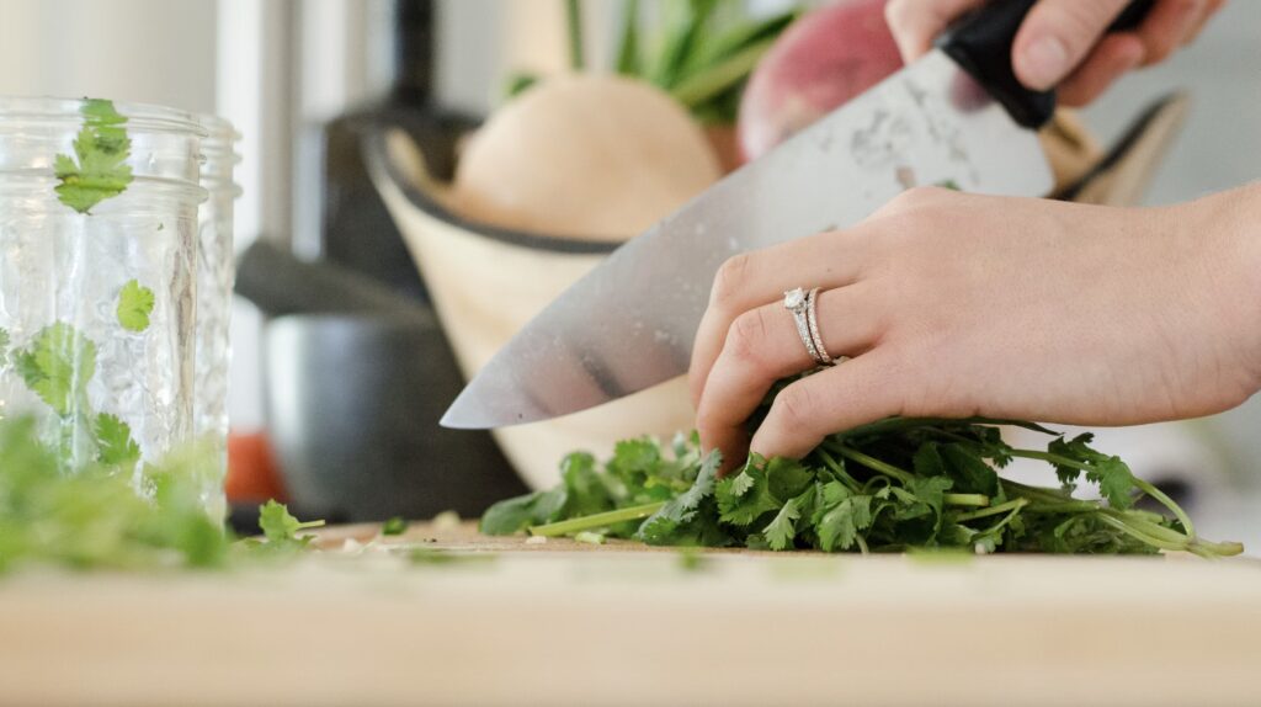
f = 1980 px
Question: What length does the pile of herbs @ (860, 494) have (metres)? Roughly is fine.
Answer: approx. 0.18 metres

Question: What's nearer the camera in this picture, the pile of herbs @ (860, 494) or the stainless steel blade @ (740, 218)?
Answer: the pile of herbs

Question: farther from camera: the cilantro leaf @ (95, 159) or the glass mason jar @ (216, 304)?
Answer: the glass mason jar

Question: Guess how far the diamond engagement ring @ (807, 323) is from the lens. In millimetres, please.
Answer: approx. 478 millimetres

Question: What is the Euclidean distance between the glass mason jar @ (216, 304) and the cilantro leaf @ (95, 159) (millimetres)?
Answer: approx. 89 millimetres

